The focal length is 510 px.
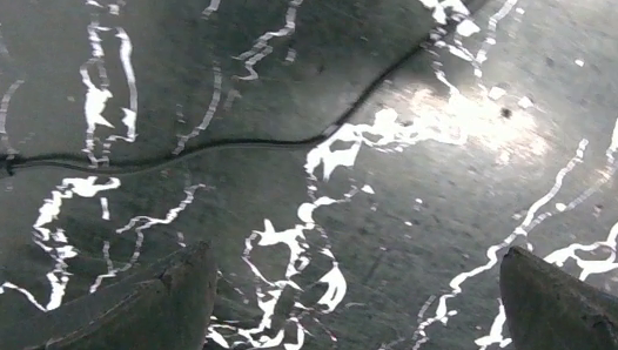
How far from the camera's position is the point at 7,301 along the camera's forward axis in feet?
0.860

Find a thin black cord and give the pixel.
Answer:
(169, 155)

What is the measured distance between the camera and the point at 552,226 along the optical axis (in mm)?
211

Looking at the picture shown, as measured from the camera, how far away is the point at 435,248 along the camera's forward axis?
0.223 m

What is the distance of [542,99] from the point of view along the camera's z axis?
0.182 m

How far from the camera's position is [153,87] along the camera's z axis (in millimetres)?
195

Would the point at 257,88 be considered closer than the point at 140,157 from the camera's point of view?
Yes

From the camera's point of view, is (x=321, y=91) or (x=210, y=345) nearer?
(x=321, y=91)

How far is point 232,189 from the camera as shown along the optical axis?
216 millimetres

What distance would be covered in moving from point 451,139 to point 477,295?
0.087 meters

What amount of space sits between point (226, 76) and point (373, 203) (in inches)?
3.05

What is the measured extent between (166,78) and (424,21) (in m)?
0.095

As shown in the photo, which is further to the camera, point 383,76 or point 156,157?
point 156,157

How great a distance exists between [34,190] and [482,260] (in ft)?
0.642

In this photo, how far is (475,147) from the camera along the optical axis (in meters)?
0.195

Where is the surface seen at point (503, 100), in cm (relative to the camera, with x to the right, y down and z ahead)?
(7.3, -2.8, 18.4)

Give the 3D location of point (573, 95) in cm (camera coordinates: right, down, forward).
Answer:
(9.8, -3.0, 18.0)

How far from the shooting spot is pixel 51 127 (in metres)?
0.208
